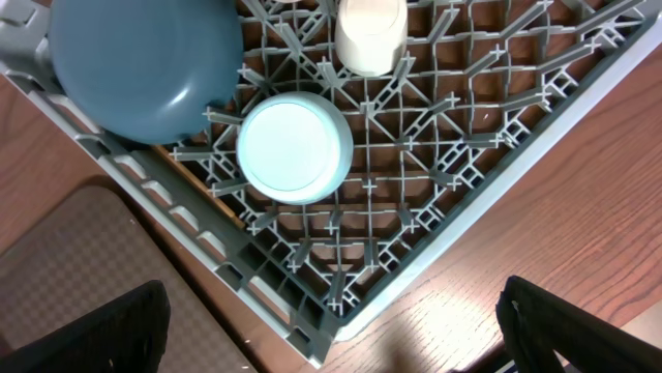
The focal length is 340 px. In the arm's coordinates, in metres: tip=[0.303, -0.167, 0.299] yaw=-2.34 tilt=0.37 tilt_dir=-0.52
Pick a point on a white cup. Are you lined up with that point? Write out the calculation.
White cup: at (370, 25)
Where the gripper would land: (354, 196)
Offset right in the picture ≈ 0.015 m
Offset up in the picture ≈ 0.155 m
Picture right, in the arm's axes = (cos(yaw), sin(yaw)) = (cos(-2.34), sin(-2.34)) = (-0.696, -0.718)
Picture up, in the arm's axes = (-sin(yaw), cos(yaw)) = (0.718, -0.696)
Move = offset right * picture right + offset up * picture up = 0.015 * (-0.696, -0.718) + 0.155 * (0.718, -0.696) = (0.101, -0.119) m
Target = tip + move = (0.303, -0.167) + (0.101, -0.119) = (0.404, -0.286) m
Distance to move = sqrt(0.101^2 + (-0.119)^2) = 0.156 m
Lined up (within 0.02 m)? 0.156 >= 0.02, so no
